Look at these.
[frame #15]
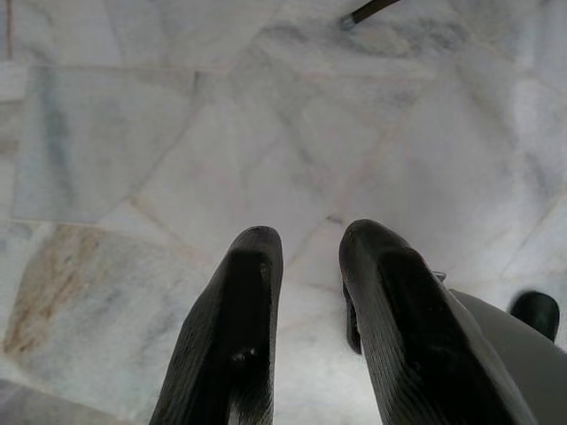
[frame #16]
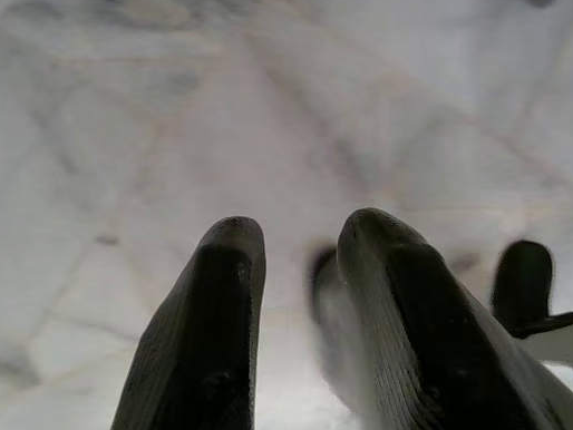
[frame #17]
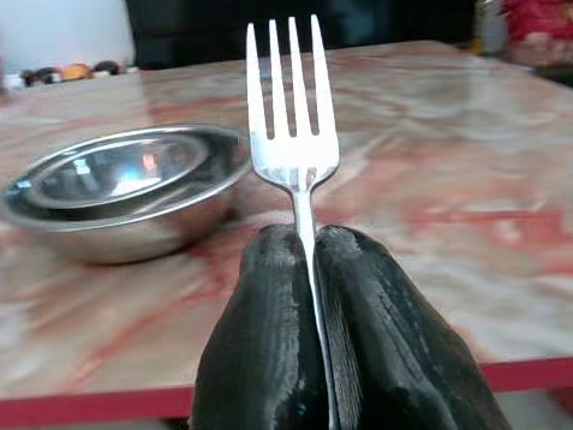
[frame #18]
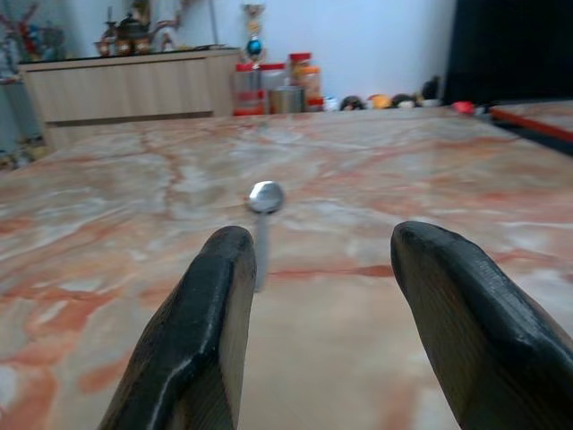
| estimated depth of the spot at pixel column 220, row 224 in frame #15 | 0.691 meters |
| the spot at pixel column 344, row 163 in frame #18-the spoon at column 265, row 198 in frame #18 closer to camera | the spoon at column 265, row 198 in frame #18 |
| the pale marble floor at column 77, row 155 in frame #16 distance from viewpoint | 0.678 meters |
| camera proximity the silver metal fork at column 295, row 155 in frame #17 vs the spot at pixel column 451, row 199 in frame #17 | the silver metal fork at column 295, row 155 in frame #17 |
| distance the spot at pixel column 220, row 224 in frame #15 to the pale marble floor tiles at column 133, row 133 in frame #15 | 0.260 meters |
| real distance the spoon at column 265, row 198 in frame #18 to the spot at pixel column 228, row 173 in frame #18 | 0.157 meters |
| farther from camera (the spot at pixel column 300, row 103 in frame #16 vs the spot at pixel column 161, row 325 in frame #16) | the spot at pixel column 300, row 103 in frame #16 |
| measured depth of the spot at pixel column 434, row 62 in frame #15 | 0.688 meters |
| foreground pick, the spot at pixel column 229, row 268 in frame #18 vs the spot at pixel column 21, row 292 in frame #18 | the spot at pixel column 229, row 268 in frame #18 |
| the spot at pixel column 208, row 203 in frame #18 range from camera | 0.435 meters |
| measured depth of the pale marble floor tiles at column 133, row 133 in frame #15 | 0.725 meters |
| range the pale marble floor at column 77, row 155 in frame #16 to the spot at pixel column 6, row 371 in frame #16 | 0.341 meters |
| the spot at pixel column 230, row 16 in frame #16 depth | 0.664 meters |
